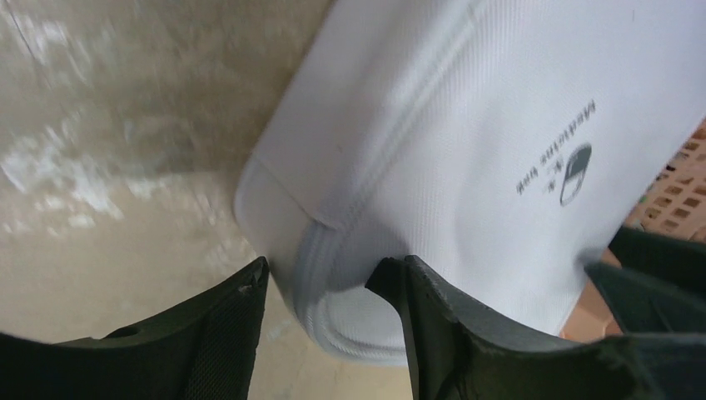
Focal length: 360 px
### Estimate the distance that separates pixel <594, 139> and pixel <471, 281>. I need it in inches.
3.8 in.

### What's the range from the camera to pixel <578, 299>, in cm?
25.3 cm.

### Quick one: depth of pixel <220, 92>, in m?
0.164 m.

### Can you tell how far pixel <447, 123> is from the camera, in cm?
13.0 cm.

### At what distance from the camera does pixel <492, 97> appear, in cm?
13.5 cm.

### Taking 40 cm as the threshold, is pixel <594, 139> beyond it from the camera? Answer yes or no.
No.

